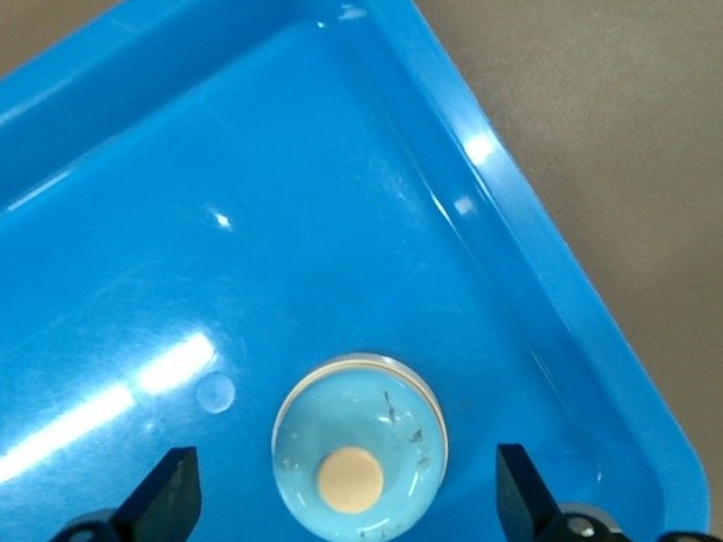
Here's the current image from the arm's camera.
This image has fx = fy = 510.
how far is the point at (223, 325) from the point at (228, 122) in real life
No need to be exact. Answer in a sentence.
That's roughly 8cm.
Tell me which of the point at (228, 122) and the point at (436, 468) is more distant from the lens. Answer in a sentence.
The farther one is the point at (228, 122).
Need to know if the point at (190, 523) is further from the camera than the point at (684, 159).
no
